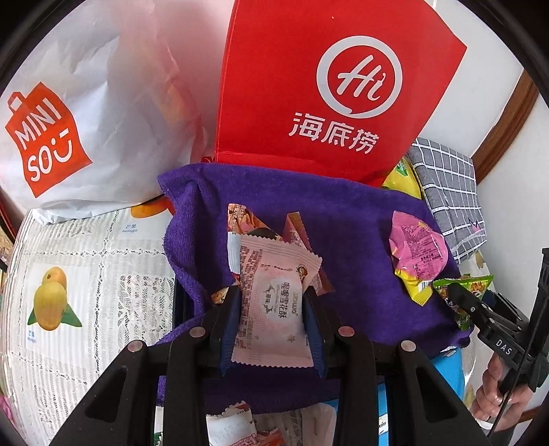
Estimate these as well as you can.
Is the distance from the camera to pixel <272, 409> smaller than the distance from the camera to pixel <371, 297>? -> Yes
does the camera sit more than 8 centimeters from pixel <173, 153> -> Yes
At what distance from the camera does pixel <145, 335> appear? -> 12.9 centimeters from the camera.
